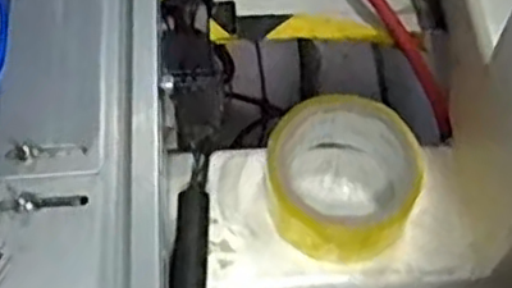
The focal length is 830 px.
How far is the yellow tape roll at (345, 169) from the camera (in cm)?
54.1
